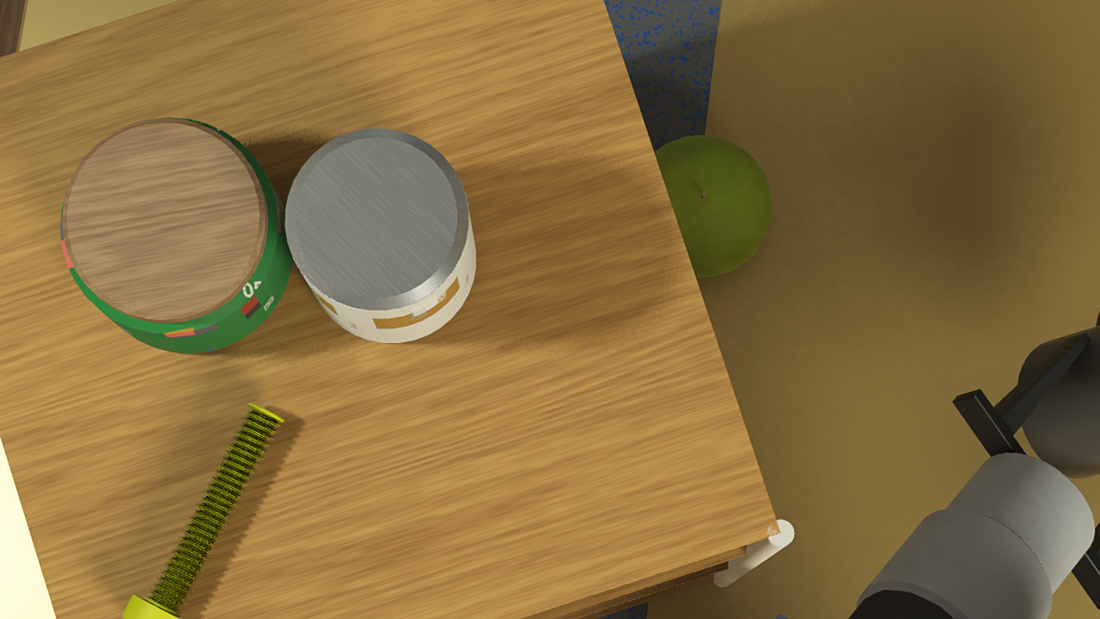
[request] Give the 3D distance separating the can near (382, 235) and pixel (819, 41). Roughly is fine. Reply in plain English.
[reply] The vector from the can near (382, 235) to pixel (819, 41) has a length of 2 ft.
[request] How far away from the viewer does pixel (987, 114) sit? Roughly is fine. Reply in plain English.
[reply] The distance between the lens and pixel (987, 114) is 6 ft.
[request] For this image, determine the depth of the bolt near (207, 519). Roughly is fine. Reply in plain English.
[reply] The camera is separated from the bolt near (207, 519) by 4 ft.
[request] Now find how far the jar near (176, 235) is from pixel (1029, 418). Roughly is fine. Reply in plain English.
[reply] In the real scene, pixel (1029, 418) and the jar near (176, 235) are separated by 2 ft, point to point.
